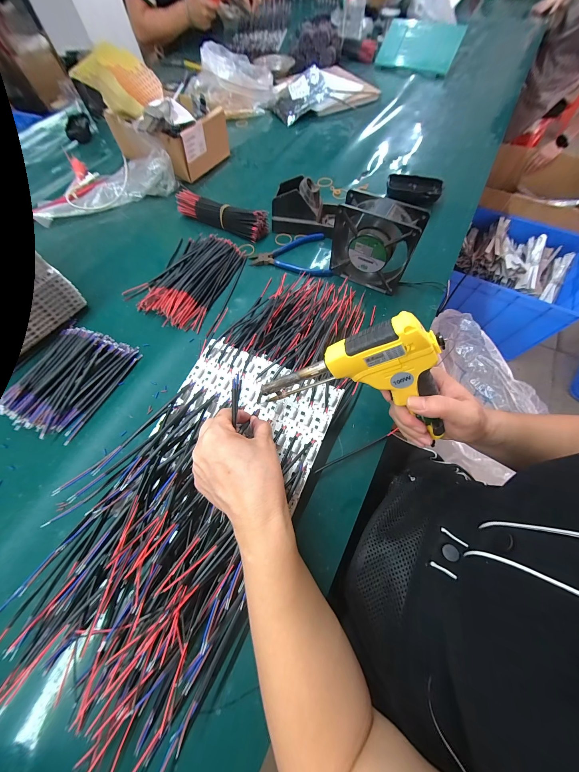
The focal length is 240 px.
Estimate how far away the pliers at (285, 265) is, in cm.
45.6
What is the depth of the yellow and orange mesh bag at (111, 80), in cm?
45.9
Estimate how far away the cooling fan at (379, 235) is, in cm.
37.7
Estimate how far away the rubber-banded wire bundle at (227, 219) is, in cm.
48.9
